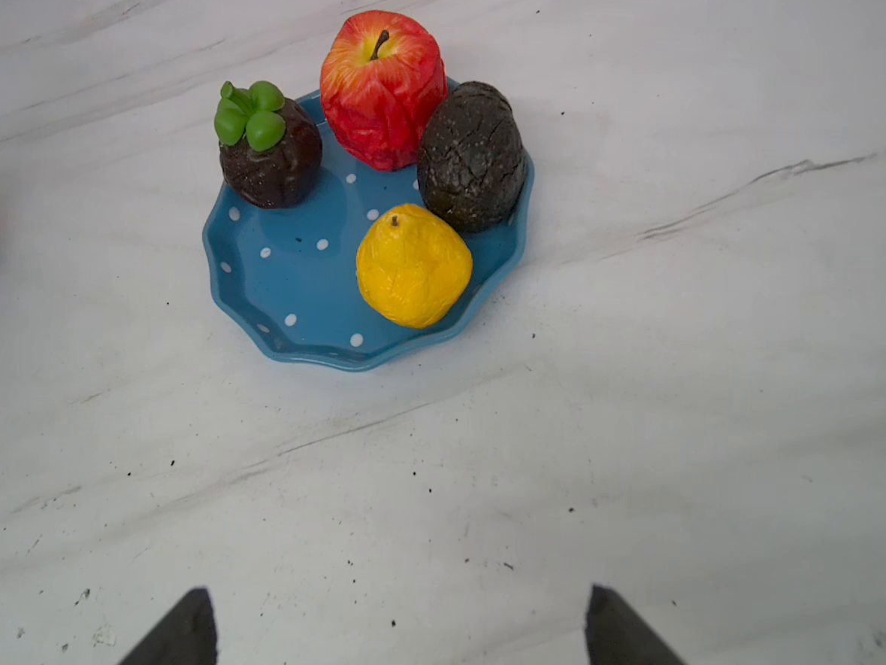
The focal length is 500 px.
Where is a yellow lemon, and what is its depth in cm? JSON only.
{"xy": [412, 256], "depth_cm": 23.0}
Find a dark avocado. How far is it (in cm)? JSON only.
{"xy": [468, 159], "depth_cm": 24.2}
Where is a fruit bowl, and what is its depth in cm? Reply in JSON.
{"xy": [282, 256], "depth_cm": 31.1}
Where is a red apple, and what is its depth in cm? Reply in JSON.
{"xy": [382, 71], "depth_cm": 26.1}
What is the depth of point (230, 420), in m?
0.286
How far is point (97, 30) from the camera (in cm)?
48.3
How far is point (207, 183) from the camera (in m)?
0.366
